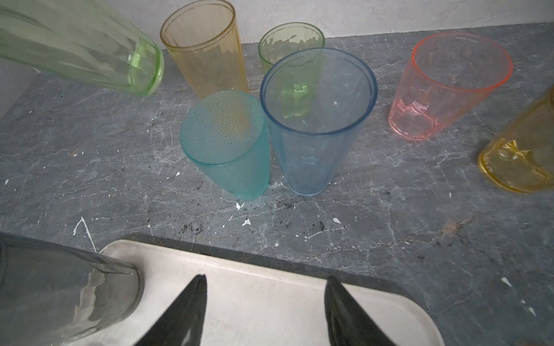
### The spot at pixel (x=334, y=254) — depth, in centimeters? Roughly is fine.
22 centimeters.

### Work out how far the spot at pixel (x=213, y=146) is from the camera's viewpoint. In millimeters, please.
166 millimeters.

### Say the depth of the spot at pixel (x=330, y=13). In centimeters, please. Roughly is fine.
37 centimeters.

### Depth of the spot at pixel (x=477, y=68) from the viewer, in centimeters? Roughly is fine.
21 centimeters.

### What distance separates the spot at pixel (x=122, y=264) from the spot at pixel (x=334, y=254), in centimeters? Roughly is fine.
24 centimeters.

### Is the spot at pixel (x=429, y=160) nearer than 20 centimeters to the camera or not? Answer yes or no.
No.

